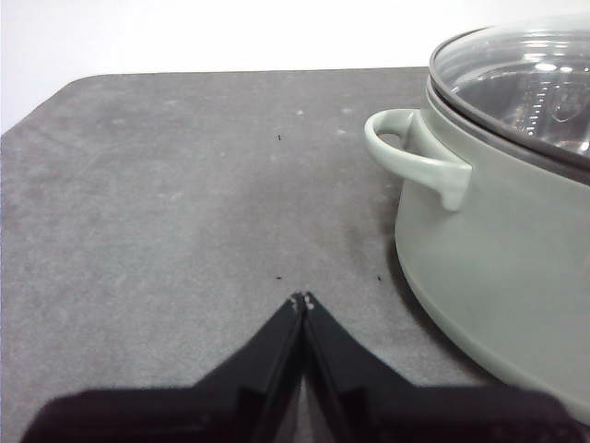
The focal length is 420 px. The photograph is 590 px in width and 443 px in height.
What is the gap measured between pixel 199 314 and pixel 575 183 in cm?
22.4

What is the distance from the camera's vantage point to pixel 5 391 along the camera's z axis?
0.234 meters

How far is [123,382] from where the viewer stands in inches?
9.41

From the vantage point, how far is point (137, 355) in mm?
253

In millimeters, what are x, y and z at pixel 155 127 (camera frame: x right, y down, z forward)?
(-185, -119, 530)

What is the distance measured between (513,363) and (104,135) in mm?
492

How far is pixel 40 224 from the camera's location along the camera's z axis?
36.0 cm

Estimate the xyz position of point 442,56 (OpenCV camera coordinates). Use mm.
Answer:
(87, -102, 259)

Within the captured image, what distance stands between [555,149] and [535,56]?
17.6cm

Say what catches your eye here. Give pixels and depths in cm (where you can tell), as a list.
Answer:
- glass lid (525, 83)
- steamer (498, 258): 18.9 cm

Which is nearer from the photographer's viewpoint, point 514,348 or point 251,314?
point 514,348

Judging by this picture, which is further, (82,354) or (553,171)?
(82,354)

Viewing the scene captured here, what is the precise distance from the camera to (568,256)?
16.4 centimetres

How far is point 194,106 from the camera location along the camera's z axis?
591mm

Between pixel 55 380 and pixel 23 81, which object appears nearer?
pixel 55 380

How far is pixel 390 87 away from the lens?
0.646 meters

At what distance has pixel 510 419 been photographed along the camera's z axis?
5.2 cm

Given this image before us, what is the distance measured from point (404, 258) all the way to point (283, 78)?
1.659ft
